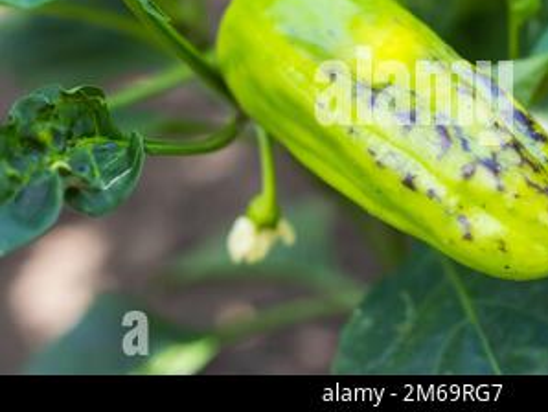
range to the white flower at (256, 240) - 43 cm
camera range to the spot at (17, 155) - 38 cm
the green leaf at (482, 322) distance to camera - 44 cm
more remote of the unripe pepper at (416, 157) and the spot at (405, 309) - the spot at (405, 309)
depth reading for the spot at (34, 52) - 62 cm
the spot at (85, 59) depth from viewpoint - 62 cm
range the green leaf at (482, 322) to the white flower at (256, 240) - 6 cm
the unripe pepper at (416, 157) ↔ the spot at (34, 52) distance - 28 cm
